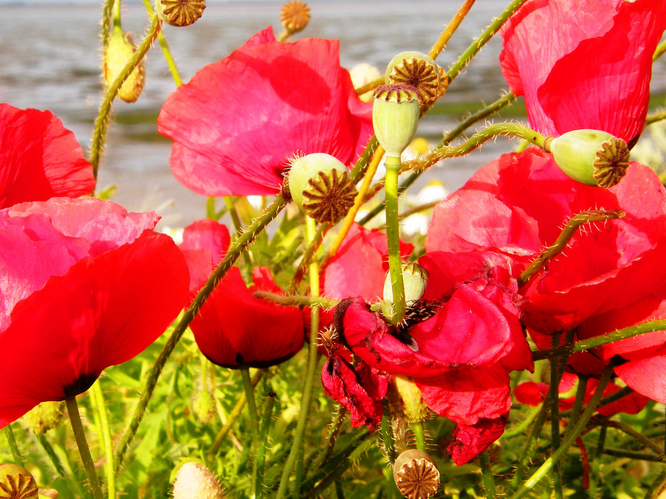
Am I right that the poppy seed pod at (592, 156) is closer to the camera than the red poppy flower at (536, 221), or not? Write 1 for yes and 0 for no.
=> 1
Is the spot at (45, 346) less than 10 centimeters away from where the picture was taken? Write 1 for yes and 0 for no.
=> 0
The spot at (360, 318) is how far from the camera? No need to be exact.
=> From where the picture was taken, the spot at (360, 318) is about 28 centimeters away.
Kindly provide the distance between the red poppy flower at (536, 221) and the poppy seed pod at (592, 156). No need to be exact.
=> The straight-line distance between the red poppy flower at (536, 221) and the poppy seed pod at (592, 156) is 5 centimeters.
